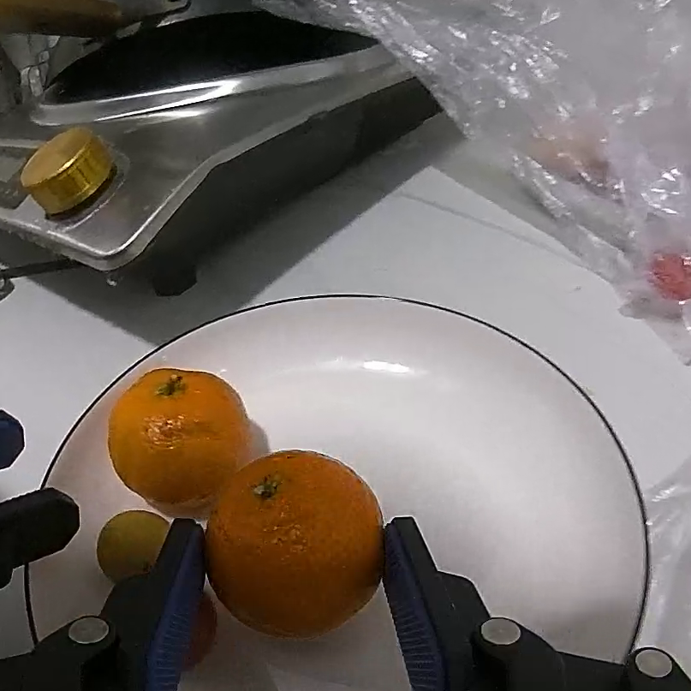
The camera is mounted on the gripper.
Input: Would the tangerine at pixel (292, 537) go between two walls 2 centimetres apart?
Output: nope
